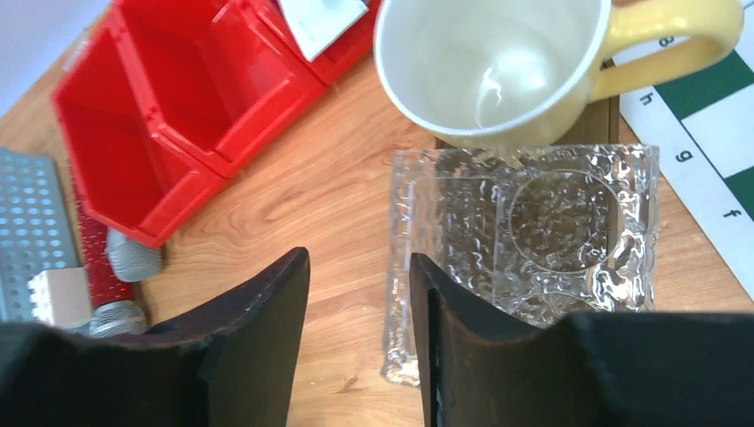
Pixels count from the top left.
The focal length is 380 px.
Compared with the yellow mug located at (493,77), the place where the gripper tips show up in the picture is lower.
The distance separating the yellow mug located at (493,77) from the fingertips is 14.5 cm.
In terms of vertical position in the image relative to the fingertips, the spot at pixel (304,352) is further down.
